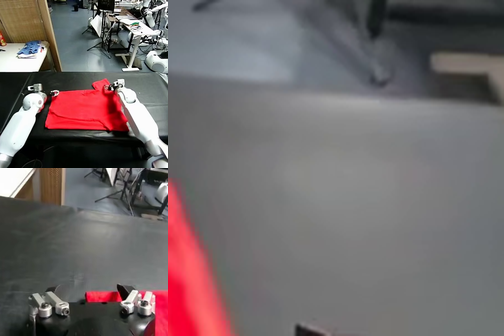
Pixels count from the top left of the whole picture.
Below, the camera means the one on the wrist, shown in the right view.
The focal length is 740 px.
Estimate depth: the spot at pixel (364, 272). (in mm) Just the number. 270
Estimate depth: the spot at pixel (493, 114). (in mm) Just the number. 365
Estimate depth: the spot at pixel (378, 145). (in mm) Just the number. 332
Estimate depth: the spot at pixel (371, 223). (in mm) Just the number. 291
